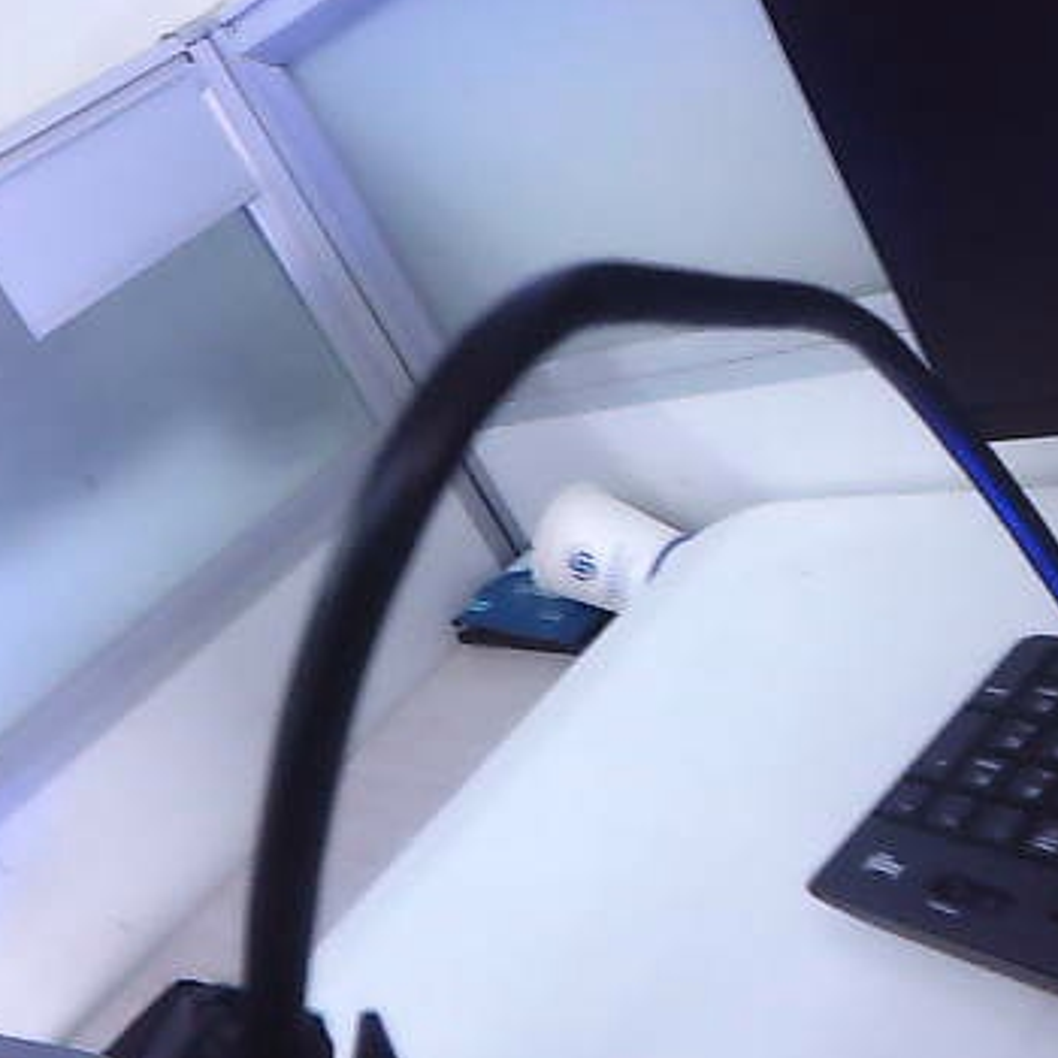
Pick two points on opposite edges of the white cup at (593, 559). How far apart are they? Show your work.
Real size: about 6.6 cm
Opposite edges: (573, 597), (625, 501)
Apparent size = sqrt((625 - 573)^2 + (597 - 501)^2) = 109 px
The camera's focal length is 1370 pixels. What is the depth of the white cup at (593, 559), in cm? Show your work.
Depth = focal length * real size / apparent size = 1370 * 6.6 / 109 = 83.0 cm
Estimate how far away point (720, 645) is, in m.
0.672
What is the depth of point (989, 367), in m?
0.520
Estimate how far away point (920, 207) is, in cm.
49.8
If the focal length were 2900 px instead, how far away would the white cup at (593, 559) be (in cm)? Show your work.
Depth = focal length * real size / apparent size = 2900 * 6.6 / 109 = 175.6 cm
